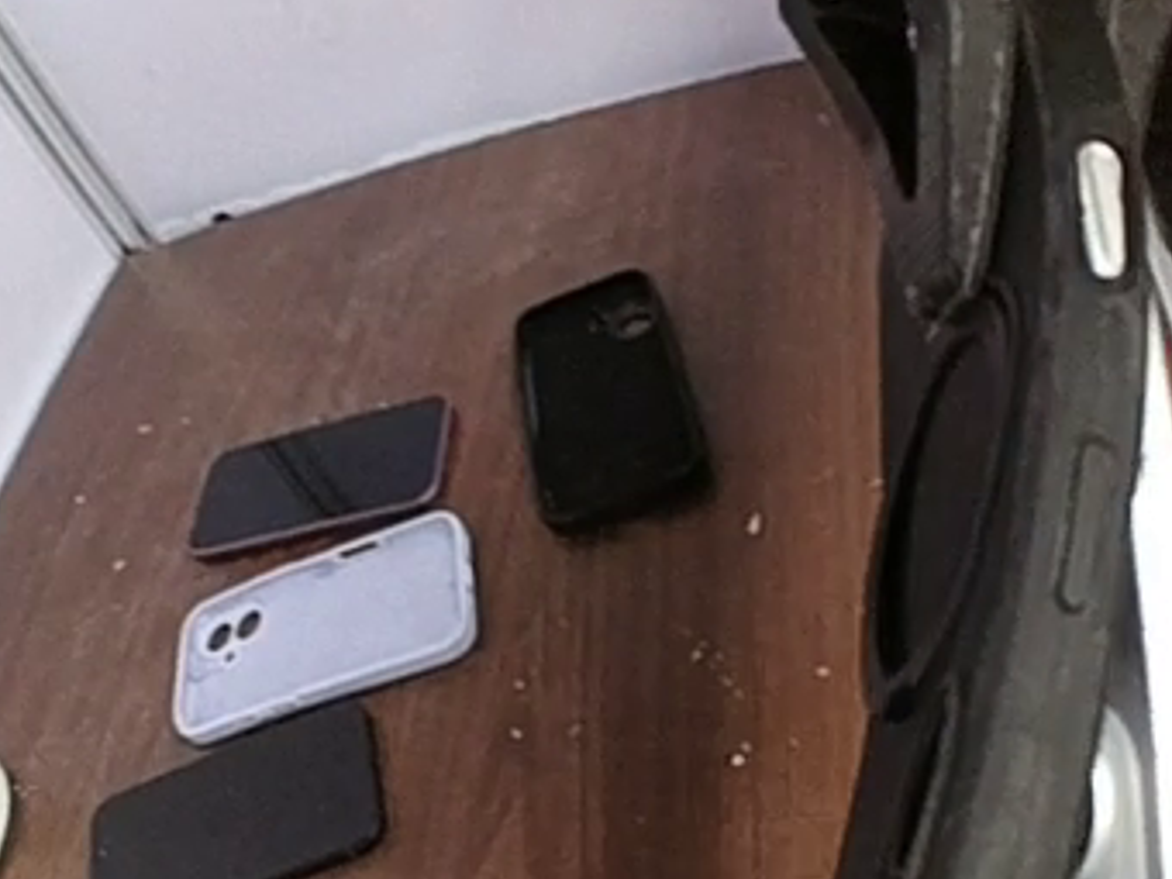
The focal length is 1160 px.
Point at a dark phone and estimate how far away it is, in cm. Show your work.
Pixel: (611, 415)
Edges: (526, 426), (684, 378)
Apparent size = sqrt((684 - 526)^2 + (426 - 378)^2) = 165 px
Real size: about 7.7 cm
Distance = focal length * real size / apparent size = 1160 * 7.7 / 165 = 54.1 cm
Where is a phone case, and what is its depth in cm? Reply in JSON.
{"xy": [367, 615], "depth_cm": 49.0}
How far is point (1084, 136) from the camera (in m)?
0.12
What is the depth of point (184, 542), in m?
0.57
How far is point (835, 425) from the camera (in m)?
0.48
